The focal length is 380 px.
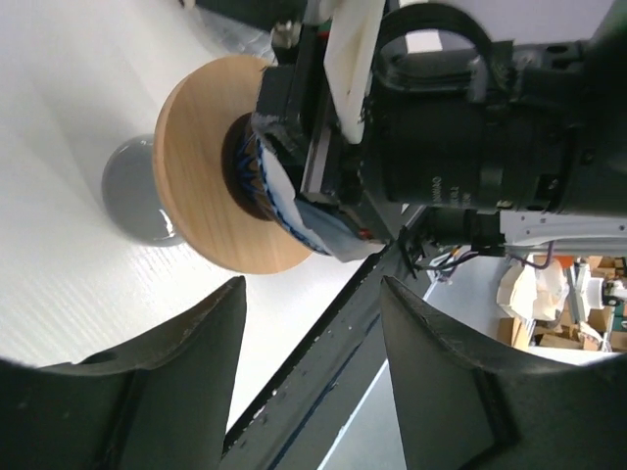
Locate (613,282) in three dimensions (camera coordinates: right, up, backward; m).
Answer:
(1.051, -0.158, -1.340)

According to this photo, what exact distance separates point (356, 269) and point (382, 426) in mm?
226

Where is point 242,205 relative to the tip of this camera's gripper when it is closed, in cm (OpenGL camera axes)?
(-3.7, 3.5, -5.3)

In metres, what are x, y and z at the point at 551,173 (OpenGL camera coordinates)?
(0.071, 0.019, -0.115)

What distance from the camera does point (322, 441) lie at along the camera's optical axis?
0.443 m

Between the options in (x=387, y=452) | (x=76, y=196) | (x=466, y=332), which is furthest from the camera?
(x=387, y=452)

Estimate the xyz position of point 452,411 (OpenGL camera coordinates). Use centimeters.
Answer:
(2.5, -3.3, -7.1)

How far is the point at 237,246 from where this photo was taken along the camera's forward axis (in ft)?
0.658

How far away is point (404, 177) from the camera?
134mm

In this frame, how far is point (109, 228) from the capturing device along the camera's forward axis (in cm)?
28.4

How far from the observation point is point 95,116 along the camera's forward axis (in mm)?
278

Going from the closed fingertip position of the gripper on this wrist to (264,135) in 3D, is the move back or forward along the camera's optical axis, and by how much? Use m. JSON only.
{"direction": "back", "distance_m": 0.030}

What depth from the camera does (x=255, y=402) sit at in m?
0.379

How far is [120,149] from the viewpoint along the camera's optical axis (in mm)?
290

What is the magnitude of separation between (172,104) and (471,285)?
693 mm

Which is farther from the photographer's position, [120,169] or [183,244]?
[183,244]

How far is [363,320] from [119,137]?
1.151 ft

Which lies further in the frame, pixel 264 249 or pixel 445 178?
pixel 264 249

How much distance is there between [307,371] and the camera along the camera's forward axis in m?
0.427

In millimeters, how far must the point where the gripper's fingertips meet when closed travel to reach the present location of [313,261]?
289

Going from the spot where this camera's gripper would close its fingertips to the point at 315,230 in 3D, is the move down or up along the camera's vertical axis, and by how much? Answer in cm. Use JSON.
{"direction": "up", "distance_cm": 2.1}

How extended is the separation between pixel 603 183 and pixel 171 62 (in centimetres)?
32.2

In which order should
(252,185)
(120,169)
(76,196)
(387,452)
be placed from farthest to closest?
(387,452) → (120,169) → (76,196) → (252,185)

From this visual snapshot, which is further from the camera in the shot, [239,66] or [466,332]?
[239,66]

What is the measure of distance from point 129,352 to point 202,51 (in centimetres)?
32.9

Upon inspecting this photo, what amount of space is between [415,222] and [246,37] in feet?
1.177

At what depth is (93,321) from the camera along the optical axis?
0.906 feet
